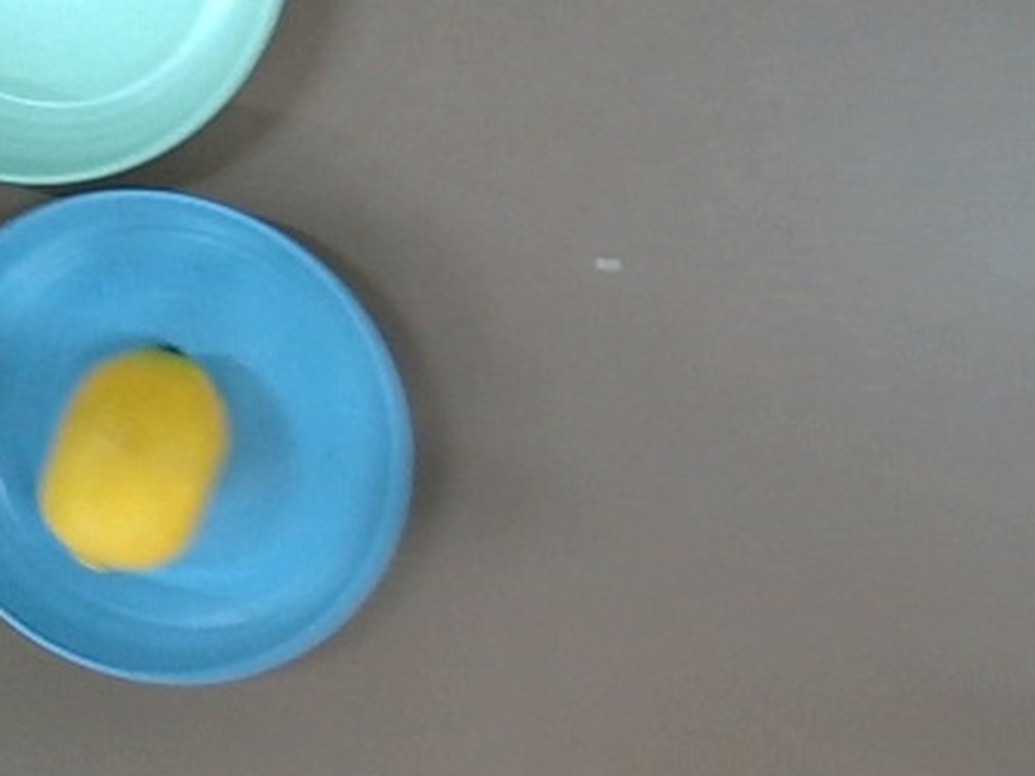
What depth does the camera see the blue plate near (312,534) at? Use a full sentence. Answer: The image puts the blue plate near (312,534) at a depth of 48.6 centimetres.
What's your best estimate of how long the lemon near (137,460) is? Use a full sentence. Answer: In the real world, the longest dimension of the lemon near (137,460) is about 8.5 centimetres.
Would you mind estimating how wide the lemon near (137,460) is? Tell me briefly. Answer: The lemon near (137,460) is roughly 5.7 centimetres across.
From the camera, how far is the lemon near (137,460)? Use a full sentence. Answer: The z-distance from the camera to the lemon near (137,460) is 42.4 centimetres.
